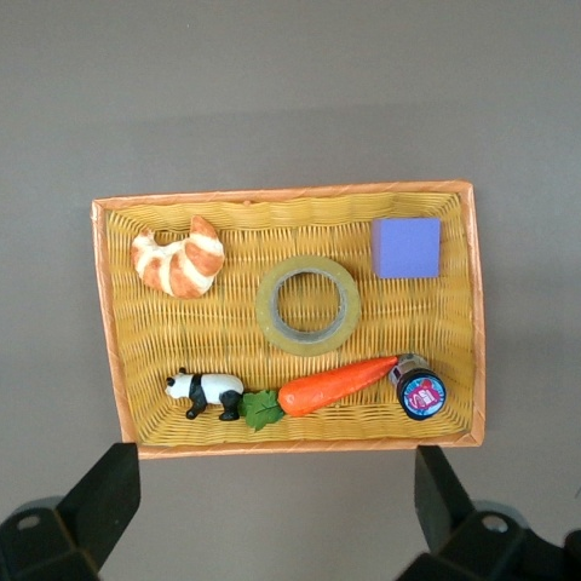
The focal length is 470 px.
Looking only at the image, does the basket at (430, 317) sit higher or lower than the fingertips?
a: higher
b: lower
a
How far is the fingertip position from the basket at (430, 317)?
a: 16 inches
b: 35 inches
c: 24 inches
a
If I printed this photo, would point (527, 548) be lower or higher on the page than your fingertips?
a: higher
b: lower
b
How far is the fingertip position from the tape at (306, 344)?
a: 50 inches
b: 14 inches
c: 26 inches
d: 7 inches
b
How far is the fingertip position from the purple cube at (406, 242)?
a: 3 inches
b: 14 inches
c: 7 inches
b
